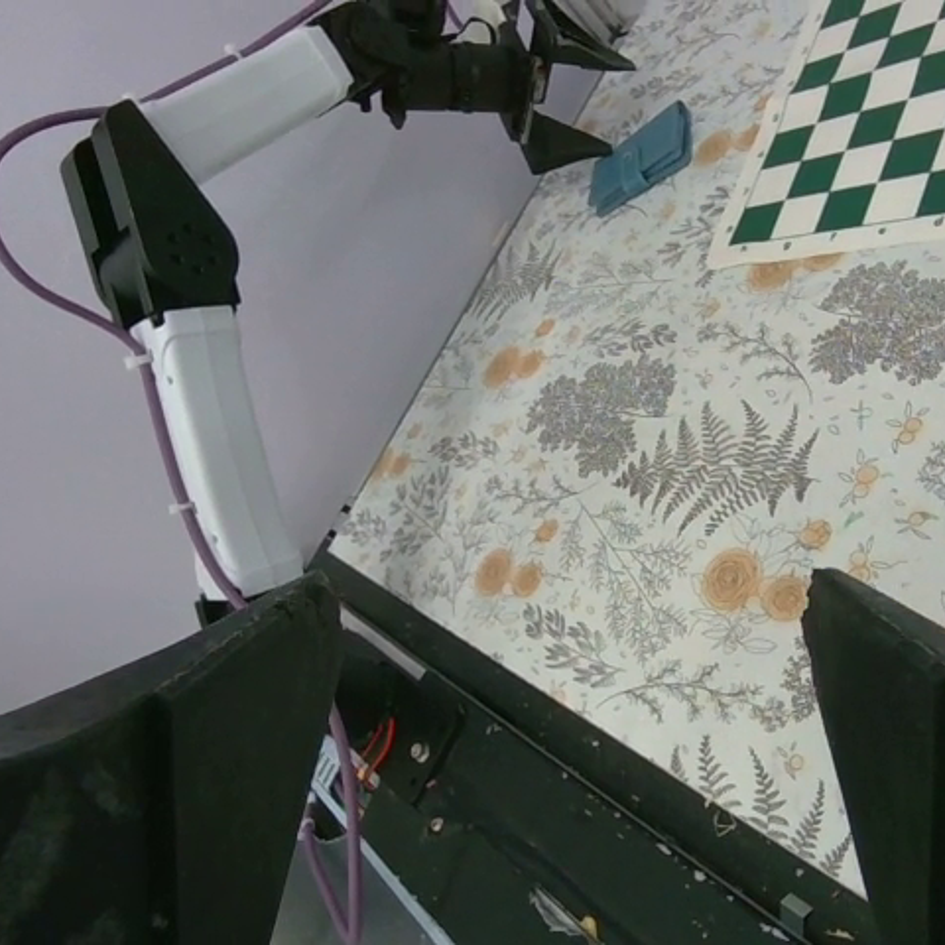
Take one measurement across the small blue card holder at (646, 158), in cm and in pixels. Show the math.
Actual size ≈ 11.3 cm
Edges: (588, 202), (689, 127)
Size in pixels = √((689 − 588)² + (202 − 127)²) = 126 px
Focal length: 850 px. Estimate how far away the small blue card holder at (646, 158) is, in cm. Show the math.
Distance = focal length × actual size ÷ size in pixels = 850 × 11.3 ÷ 126 = 76.2 cm
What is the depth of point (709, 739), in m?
0.46
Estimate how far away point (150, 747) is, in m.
0.08
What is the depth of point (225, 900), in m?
0.10
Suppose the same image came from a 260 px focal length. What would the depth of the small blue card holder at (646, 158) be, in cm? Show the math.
Distance = focal length × actual size ÷ size in pixels = 260 × 11.3 ÷ 126 = 23.3 cm
